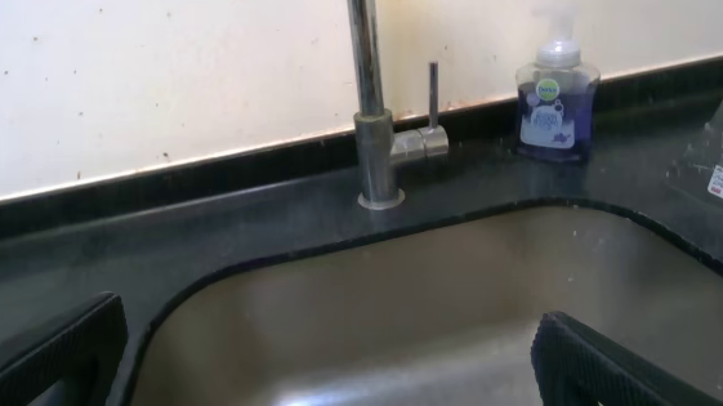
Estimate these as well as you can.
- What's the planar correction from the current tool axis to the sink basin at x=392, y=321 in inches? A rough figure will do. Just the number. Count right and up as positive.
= (+2, -10)
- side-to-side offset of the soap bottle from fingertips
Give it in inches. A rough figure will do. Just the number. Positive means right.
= +9
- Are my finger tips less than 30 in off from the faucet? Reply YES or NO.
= YES
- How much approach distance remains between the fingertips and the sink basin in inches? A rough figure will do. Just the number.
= 9
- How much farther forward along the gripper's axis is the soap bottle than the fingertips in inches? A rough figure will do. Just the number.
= 14
